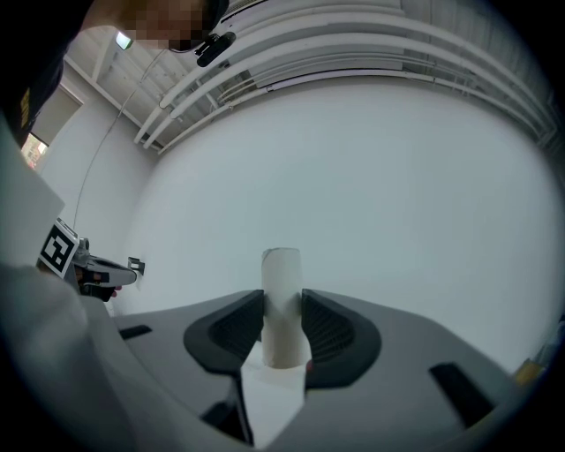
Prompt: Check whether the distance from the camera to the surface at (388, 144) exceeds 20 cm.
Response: yep

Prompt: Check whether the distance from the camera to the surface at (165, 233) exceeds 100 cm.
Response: nope

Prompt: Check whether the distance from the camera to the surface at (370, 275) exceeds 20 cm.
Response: yep

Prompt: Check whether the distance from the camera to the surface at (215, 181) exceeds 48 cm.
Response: yep

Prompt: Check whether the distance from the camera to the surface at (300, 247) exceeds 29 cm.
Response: yep

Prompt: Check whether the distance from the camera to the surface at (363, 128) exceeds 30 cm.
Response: yep

